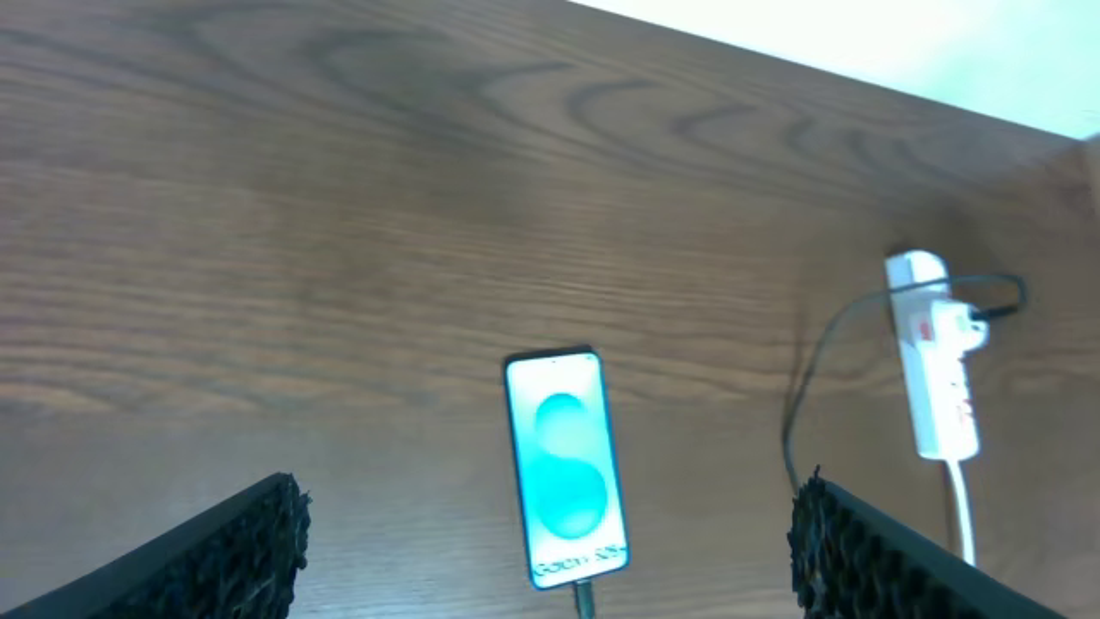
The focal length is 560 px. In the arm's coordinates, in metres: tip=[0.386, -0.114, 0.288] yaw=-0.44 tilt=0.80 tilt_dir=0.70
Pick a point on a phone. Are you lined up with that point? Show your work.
Phone: pixel (556, 392)
Where the gripper would land, going straight down: (370, 468)
Offset right in the image ≈ 0.124 m
Offset up in the image ≈ 0.054 m
Image right, in the arm's axes = (cos(yaw), sin(yaw)) = (cos(-0.44), sin(-0.44)) = (0.905, -0.426)
Image up, in the arm's axes = (-sin(yaw), cos(yaw)) = (0.426, 0.905)
Move = offset right × image right + offset up × image up = 0.124 × (0.905, -0.426) + 0.054 × (0.426, 0.905) = (0.135, -0.004) m
Goal = tip + move = (0.386, -0.114) + (0.135, -0.004) = (0.521, -0.118) m
Length of the move = √(0.135² + (-0.004)²) = 0.135 m
Lined up (within 0.02 m)? 0.135 ≥ 0.02, so no
